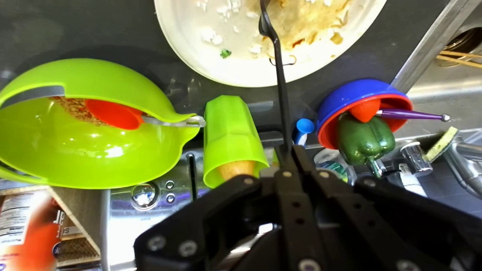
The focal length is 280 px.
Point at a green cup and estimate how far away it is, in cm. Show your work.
Location: (233, 145)
Endpoints: (203, 145), (256, 131)
Apparent size = sqrt((256 - 203)^2 + (145 - 131)^2) = 55 px
True size ≈ 7.1 cm
Distance from the camera = focal length * true size / apparent size = 280 * 7.1 / 55 = 36.1 cm
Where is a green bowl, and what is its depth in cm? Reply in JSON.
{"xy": [76, 154], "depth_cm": 35.4}
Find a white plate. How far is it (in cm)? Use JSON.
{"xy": [241, 70], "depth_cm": 33.5}
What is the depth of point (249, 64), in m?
0.334
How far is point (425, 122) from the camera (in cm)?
61.5
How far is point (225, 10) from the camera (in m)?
0.270
